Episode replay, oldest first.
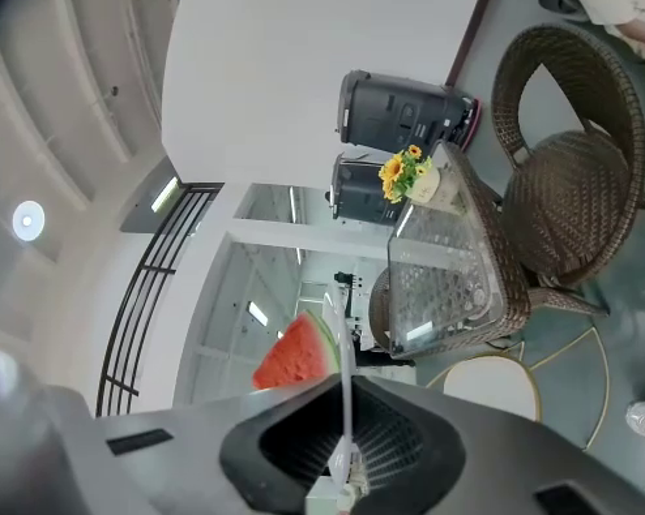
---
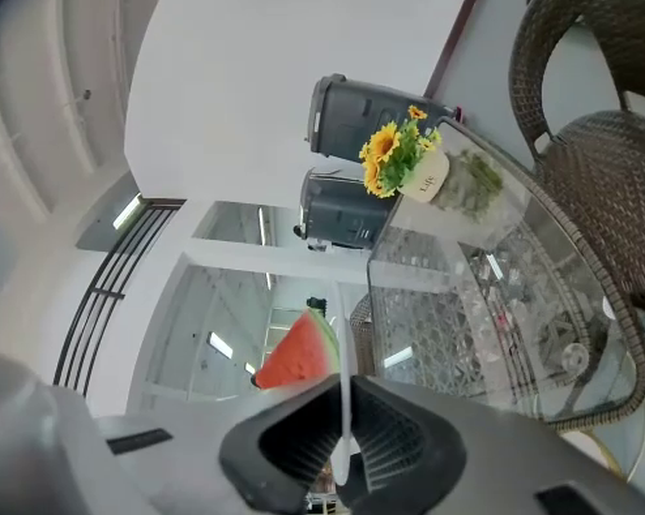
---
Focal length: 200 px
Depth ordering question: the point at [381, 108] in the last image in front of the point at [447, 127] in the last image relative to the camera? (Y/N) N
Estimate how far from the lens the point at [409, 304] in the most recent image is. The depth is 1.4 feet.
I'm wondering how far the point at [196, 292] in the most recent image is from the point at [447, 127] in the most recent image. That's roughly 10.4 feet.
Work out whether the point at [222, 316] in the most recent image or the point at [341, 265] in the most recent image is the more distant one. The more distant is the point at [222, 316] in the most recent image.
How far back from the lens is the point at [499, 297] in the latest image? Close to 0.6 feet.
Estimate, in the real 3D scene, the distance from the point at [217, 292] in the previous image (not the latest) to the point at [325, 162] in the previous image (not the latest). Best guess: 7.3 feet.
